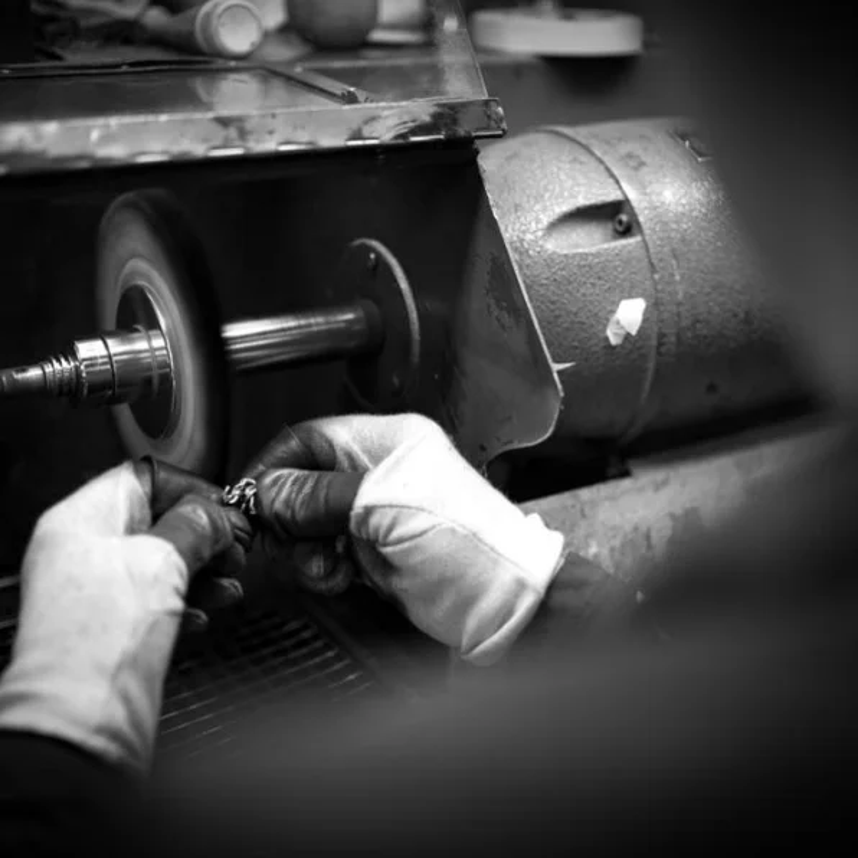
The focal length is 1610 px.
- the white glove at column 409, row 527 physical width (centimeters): 9
